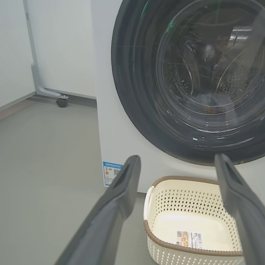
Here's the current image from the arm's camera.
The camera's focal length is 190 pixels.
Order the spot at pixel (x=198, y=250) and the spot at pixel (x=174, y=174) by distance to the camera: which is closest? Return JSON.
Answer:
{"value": "spot at pixel (x=198, y=250)"}
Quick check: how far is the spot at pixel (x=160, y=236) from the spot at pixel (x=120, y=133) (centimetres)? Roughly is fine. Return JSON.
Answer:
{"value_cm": 30}
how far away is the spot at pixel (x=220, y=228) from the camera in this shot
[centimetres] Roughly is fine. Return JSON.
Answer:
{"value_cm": 53}
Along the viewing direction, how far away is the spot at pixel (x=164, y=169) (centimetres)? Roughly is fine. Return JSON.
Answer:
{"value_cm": 56}
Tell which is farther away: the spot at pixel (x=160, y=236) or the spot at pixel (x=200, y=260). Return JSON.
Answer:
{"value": "spot at pixel (x=160, y=236)"}
